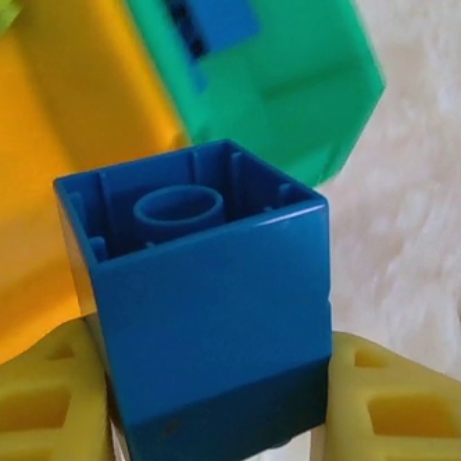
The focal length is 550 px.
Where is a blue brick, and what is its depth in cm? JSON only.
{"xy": [199, 247], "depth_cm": 6.6}
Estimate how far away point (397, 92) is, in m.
0.41
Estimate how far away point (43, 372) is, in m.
0.07
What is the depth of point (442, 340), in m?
0.40
